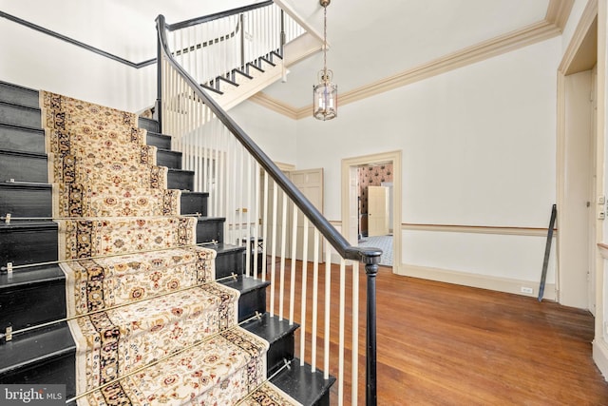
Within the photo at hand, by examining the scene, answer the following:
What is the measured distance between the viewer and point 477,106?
3.31m

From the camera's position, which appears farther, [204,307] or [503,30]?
[503,30]

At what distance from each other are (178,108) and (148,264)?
1671 mm

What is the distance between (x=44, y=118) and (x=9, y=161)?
642 mm

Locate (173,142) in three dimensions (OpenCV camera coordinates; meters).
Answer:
(-1.32, -0.62, 2.43)

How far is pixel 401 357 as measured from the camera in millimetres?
1789

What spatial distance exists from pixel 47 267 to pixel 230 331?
3.05 ft

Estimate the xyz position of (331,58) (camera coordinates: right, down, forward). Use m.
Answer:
(0.41, -2.19, 3.64)

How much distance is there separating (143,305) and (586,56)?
425cm

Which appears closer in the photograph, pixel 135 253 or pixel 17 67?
pixel 135 253

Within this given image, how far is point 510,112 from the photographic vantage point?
3.09m

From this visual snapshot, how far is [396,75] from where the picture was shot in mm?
3947

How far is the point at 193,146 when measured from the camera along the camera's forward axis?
2.16 metres

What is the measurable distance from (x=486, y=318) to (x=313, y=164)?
378 cm

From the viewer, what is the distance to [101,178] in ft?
5.62

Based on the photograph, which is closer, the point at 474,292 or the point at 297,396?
the point at 297,396

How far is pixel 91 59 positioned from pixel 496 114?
5157 millimetres

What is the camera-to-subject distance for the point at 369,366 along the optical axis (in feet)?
3.37

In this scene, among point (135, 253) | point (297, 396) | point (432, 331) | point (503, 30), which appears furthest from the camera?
point (503, 30)

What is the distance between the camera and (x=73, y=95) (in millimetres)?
2789

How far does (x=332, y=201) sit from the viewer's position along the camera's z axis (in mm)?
4863

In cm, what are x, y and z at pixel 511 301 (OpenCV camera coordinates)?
(241, 114, 278)

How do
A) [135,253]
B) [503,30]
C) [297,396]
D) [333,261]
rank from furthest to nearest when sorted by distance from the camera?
1. [333,261]
2. [503,30]
3. [135,253]
4. [297,396]
